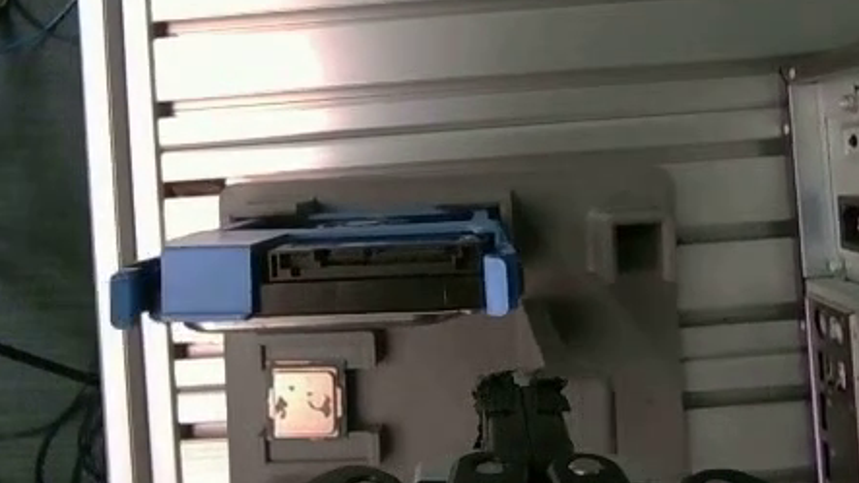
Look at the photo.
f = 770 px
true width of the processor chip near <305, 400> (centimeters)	3
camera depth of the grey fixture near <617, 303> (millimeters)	366
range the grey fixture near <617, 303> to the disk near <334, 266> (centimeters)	19
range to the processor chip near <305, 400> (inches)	14
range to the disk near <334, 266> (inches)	9
